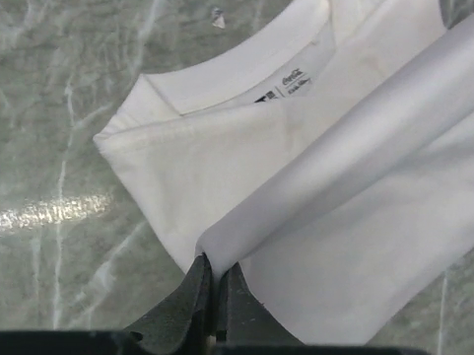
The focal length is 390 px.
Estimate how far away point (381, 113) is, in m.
0.153
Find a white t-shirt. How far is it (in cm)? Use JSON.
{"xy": [396, 136], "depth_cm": 15.3}
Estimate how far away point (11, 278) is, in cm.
22.7
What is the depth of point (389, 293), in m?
0.221
